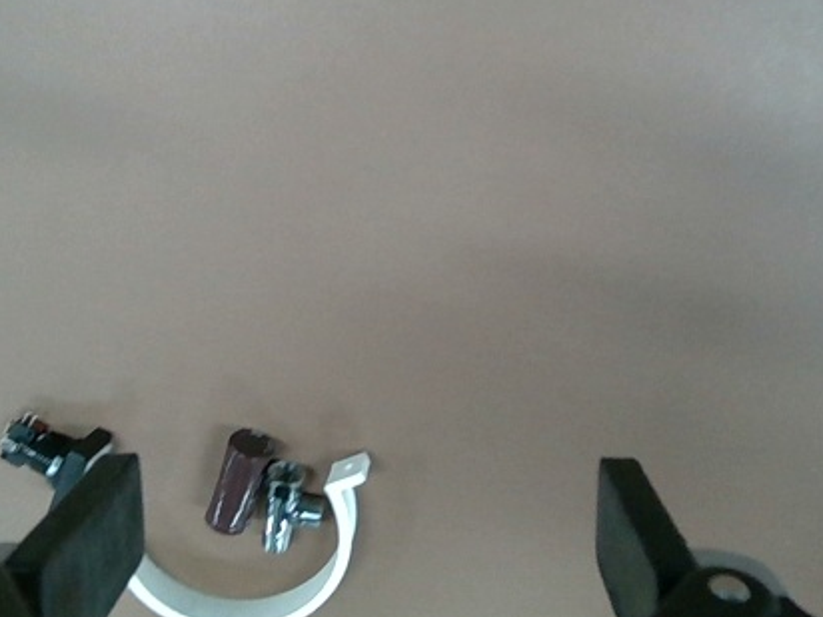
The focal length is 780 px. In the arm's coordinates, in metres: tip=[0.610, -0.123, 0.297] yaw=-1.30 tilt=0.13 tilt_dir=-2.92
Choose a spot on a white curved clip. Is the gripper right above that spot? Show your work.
White curved clip: pixel (196, 610)
Spot straight below the gripper: (403, 205)
Offset right in the picture ≈ -0.145 m
Offset up in the picture ≈ -0.277 m
Picture right, in the arm's axes = (cos(yaw), sin(yaw)) = (cos(-1.30), sin(-1.30)) = (0.267, -0.964)
Picture up, in the arm's axes = (-sin(yaw), cos(yaw)) = (0.964, 0.267)
Move = offset right · picture right + offset up · picture up = -0.145 · (0.267, -0.964) + (-0.277) · (0.964, 0.267) = (-0.306, 0.066) m
Goal = tip + move = (0.610, -0.123) + (-0.306, 0.066) = (0.304, -0.057) m
Length of the move = √((-0.306)² + 0.066²) = 0.313 m
Lined up (within 0.02 m)? 0.313 ≥ 0.02, so no
